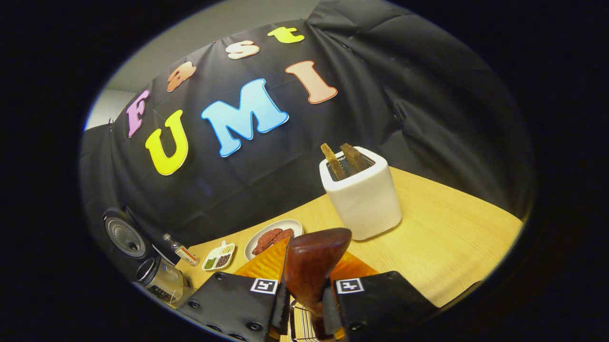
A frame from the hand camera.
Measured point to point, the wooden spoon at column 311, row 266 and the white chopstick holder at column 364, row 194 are 20.0 cm apart.
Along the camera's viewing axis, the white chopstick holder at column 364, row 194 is 23.9 cm out.
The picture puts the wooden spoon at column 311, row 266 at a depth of 6.1 cm.
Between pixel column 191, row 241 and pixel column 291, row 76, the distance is 118.1 cm.
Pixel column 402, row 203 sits 33.1 cm from the camera.
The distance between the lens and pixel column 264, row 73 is 59.2 cm.
